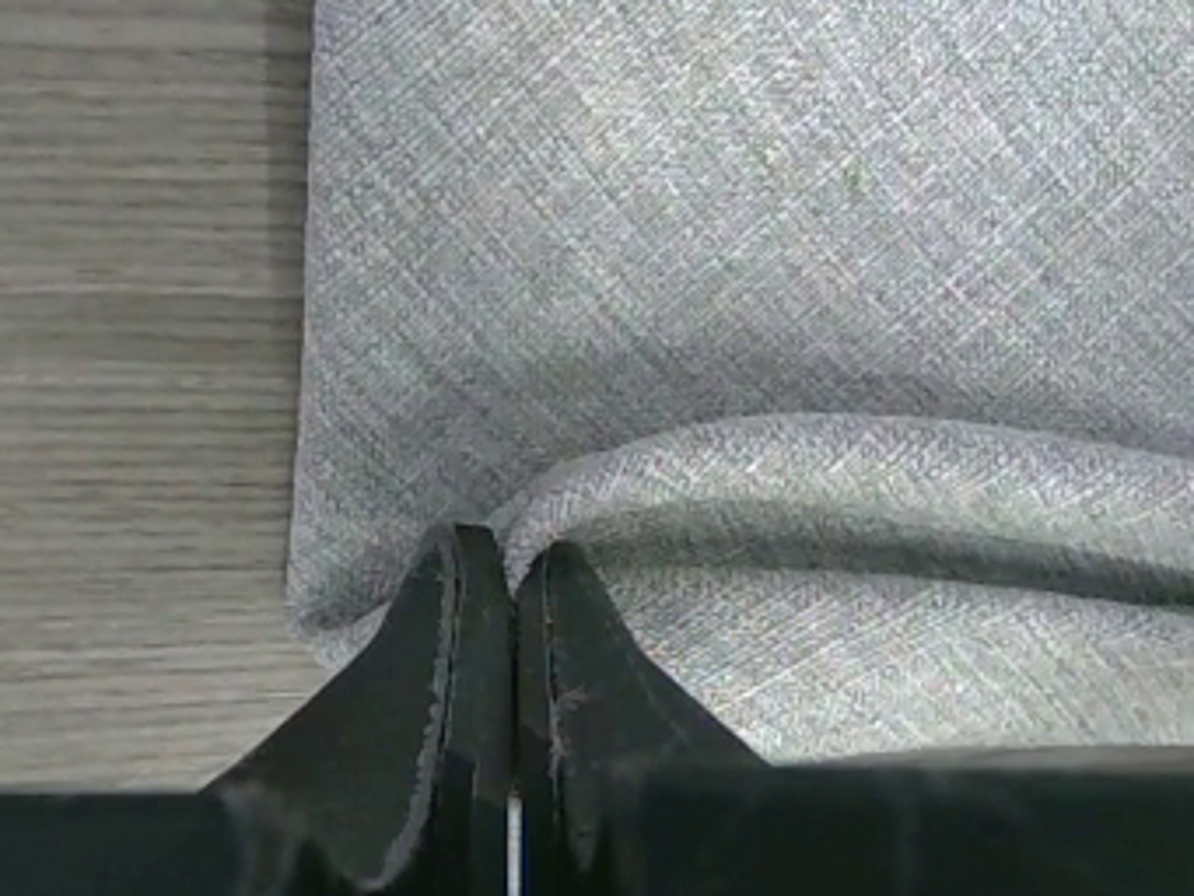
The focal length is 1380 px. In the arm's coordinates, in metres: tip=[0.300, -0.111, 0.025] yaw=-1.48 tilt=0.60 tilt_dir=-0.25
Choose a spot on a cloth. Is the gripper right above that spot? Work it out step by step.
Cloth: pixel (982, 117)
Where the gripper would land: (487, 525)
Gap right in the picture: about 0.057 m
Gap up in the picture: about 0.046 m
Picture right, in the arm's axes = (cos(yaw), sin(yaw)) = (cos(-1.48), sin(-1.48)) = (0.091, -0.996)
Picture up, in the arm's axes = (-sin(yaw), cos(yaw)) = (0.996, 0.091)
Move = gap right * picture right + gap up * picture up = 0.057 * (0.091, -0.996) + 0.046 * (0.996, 0.091) = (0.051, -0.053) m
Goal = tip + move = (0.300, -0.111) + (0.051, -0.053) = (0.351, -0.164) m
Length of the move = sqrt(0.051^2 + (-0.053)^2) = 0.074 m
Lined up (within 0.02 m)? 0.074 >= 0.02, so no
